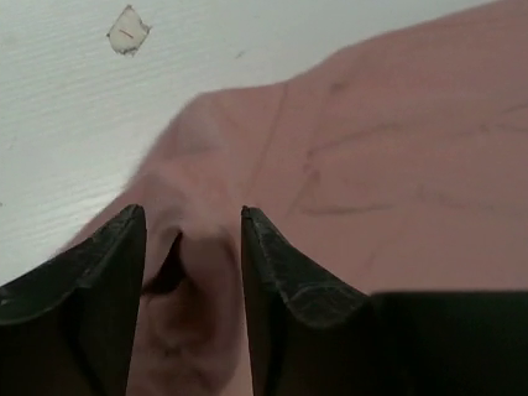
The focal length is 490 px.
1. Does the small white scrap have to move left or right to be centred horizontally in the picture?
right
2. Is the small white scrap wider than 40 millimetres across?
no
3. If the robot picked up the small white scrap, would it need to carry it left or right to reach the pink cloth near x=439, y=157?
right
